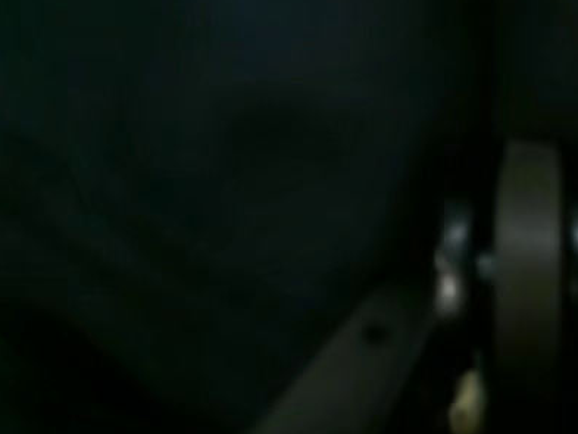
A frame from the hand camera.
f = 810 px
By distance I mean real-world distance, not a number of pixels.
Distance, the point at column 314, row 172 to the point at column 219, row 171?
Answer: 2 centimetres.
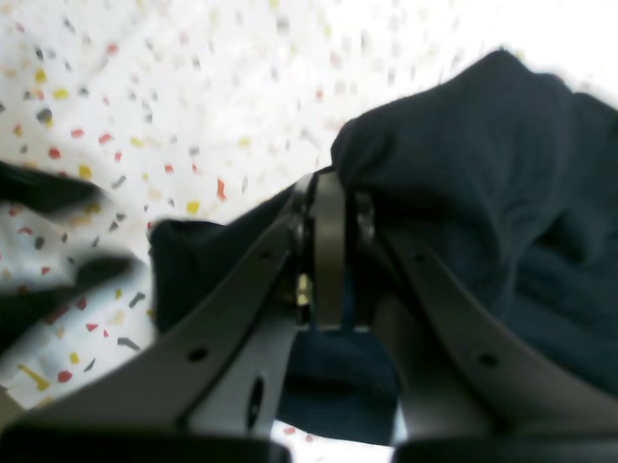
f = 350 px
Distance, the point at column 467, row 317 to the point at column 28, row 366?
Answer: 35 centimetres.
